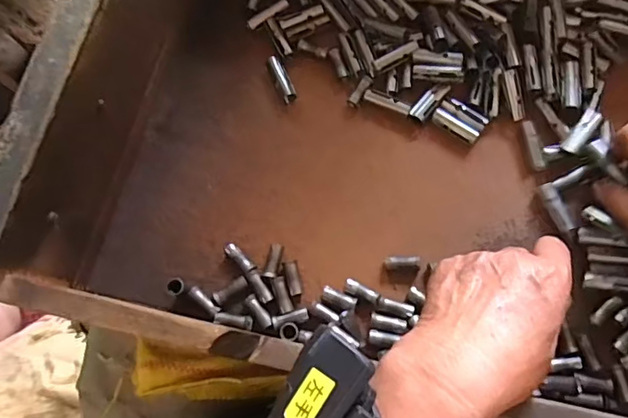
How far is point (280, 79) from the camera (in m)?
0.402
